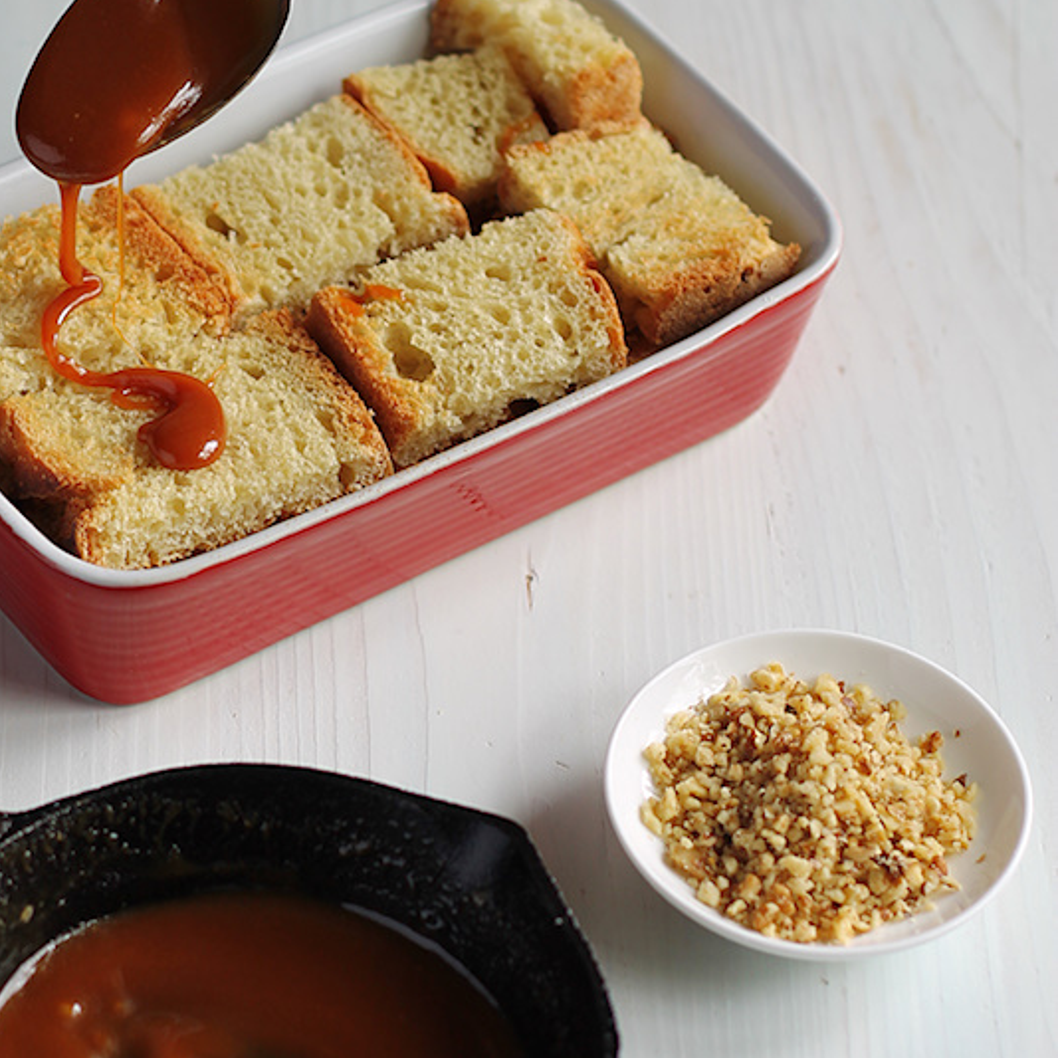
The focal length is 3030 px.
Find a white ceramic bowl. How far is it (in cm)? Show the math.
Position in the image: (886, 680)
Endpoints: (615, 741), (1029, 805)
Size in the image = √((1029 - 615)² + (805 - 741)²) = 419 px
Physical size ≈ 9.3 cm
Depth = focal length · physical size / size in the image = 3030 · 9.3 / 419 = 67.3 cm
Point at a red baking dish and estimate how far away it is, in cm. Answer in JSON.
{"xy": [387, 514], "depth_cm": 68.9}
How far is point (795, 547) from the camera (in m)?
0.741
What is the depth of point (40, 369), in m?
0.711
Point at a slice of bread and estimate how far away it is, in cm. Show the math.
Position in the image: (220, 498)
Endpoints: (18, 494), (371, 417)
Size in the image = √((371 - 18)² + (494 - 417)²) = 361 px
Physical size ≈ 8.3 cm
Depth = focal length · physical size / size in the image = 3030 · 8.3 / 361 = 69.7 cm
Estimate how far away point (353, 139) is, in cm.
77.2
